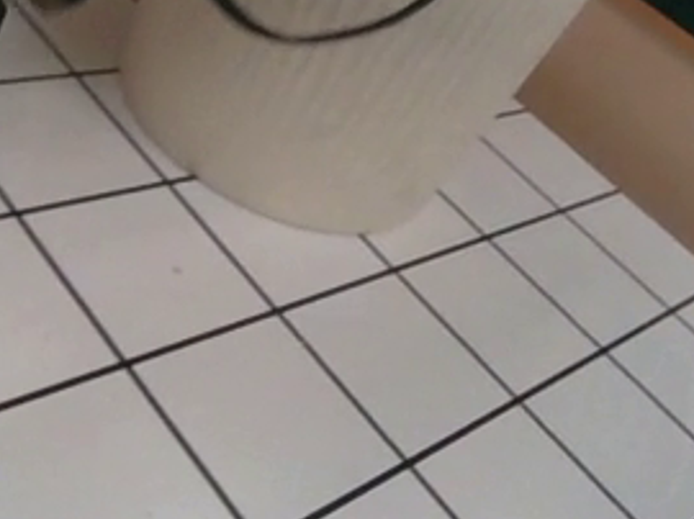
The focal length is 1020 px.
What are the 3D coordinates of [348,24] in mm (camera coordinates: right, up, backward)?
(0, 115, -497)

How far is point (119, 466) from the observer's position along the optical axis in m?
0.41

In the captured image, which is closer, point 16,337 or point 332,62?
point 16,337

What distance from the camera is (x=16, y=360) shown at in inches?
16.67

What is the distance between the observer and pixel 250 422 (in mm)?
462

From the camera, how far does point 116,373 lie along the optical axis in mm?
445

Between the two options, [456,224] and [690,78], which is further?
[690,78]

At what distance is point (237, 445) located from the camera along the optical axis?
450 millimetres

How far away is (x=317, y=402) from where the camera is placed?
493 mm

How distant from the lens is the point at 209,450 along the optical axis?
17.31 inches

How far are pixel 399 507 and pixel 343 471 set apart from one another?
0.096 ft

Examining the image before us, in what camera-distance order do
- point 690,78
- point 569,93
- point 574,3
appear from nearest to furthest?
point 574,3
point 690,78
point 569,93

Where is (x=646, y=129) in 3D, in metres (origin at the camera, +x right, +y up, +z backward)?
(0.244, 0.108, -0.865)

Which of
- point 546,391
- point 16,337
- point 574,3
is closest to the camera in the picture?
point 16,337

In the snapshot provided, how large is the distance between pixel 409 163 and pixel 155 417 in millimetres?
217

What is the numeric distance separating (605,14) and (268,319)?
489 mm

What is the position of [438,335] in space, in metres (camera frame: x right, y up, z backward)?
(0.049, -0.041, -0.576)

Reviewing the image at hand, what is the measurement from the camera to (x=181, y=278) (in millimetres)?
510

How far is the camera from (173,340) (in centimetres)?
47.6

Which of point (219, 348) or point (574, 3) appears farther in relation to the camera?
point (574, 3)

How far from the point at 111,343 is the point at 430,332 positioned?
0.631 feet

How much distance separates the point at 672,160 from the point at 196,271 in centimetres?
48.7

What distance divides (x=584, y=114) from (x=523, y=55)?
367mm
